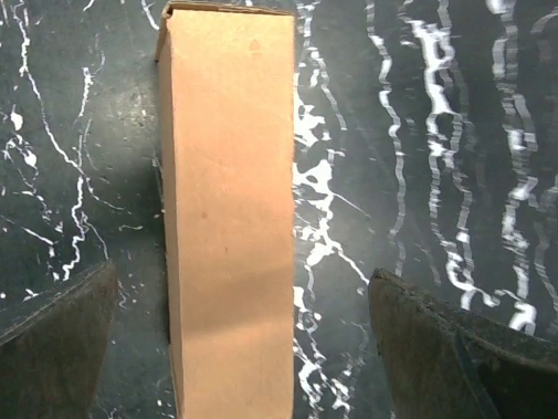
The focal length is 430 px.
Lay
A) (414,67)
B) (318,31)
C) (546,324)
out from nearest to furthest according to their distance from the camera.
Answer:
1. (318,31)
2. (414,67)
3. (546,324)

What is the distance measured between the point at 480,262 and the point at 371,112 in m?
0.14

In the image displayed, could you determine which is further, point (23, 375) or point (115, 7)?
point (115, 7)

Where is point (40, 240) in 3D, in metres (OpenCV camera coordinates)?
(-0.139, 0.018, 0.242)

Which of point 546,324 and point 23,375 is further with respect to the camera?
point 546,324

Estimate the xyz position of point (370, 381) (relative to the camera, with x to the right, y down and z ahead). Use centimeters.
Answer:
(6.7, 12.7, 32.1)

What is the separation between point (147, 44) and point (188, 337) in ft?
0.55

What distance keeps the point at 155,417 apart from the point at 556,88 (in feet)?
1.21

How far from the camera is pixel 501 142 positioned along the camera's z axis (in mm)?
325

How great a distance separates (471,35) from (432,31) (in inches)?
1.18

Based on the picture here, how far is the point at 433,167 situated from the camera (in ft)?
1.02

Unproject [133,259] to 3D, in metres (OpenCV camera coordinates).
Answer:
(-0.089, 0.030, 0.259)

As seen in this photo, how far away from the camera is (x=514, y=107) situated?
324 mm

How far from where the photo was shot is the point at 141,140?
9.91 inches

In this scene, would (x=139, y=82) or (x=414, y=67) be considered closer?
(x=139, y=82)

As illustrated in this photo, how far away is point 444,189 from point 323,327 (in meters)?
0.13

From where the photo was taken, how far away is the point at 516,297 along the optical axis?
350 mm

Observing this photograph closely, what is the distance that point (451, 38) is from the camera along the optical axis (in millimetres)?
302

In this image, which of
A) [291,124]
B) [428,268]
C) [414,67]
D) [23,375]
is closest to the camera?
[23,375]

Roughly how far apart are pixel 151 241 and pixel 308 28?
163 mm

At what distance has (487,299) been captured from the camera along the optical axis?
0.34 meters

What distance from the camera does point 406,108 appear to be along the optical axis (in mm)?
299

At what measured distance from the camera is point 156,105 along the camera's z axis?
0.825 feet
